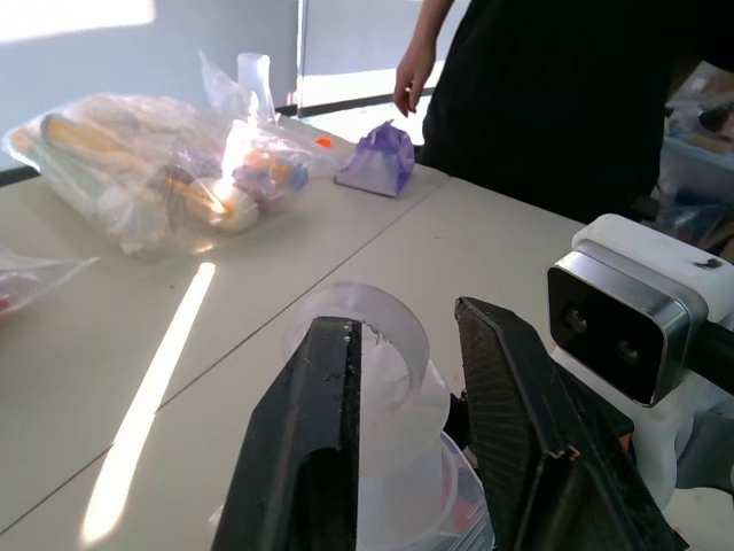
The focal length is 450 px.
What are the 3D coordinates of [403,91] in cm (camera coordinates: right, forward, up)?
(7.2, 86.2, 35.7)

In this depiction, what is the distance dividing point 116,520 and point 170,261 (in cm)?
26.1

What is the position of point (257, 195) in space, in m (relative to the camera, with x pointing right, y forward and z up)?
(-0.123, 0.517, 0.094)

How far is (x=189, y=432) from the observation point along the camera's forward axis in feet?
1.04

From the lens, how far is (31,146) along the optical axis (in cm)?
51.0

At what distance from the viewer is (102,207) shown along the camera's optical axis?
1.443 feet

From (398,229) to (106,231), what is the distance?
0.33 m

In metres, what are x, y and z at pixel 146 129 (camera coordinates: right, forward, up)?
(-0.256, 0.524, 0.174)

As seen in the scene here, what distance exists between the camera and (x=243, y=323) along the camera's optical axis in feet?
1.34

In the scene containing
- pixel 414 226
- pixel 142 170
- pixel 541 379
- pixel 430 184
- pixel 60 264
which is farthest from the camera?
pixel 430 184

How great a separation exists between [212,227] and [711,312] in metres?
0.46

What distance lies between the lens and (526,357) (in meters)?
0.07

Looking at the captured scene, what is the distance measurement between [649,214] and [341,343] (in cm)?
85.9

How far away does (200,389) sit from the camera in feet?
1.14

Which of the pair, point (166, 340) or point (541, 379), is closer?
point (541, 379)

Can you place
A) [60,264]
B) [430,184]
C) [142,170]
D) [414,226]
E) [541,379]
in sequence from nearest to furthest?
[541,379]
[60,264]
[142,170]
[414,226]
[430,184]

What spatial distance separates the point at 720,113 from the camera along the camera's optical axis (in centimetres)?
134.3

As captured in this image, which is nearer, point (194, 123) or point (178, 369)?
point (178, 369)

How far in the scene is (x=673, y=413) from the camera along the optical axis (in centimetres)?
14.7

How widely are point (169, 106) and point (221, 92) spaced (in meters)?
0.11

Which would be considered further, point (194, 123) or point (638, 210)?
point (638, 210)

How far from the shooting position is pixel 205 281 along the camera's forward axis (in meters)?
0.45

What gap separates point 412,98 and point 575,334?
2.622 feet
